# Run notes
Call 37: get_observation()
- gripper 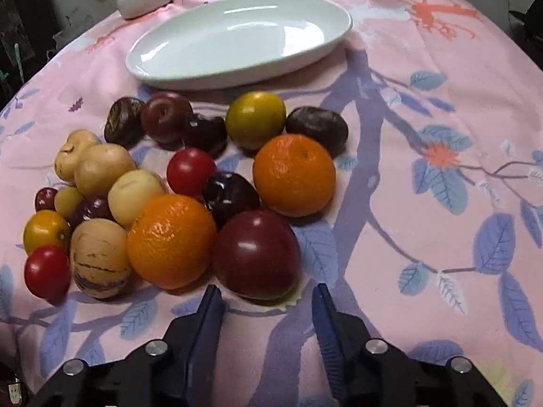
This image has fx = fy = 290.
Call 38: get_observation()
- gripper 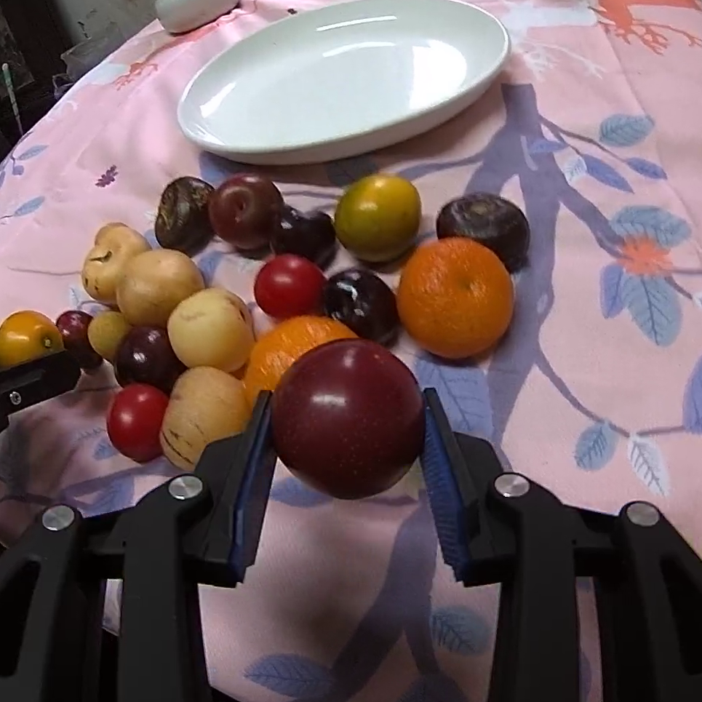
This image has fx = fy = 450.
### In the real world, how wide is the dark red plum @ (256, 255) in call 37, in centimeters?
3.8

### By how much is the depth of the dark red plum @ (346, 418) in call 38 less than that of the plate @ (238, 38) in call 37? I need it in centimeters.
19.8

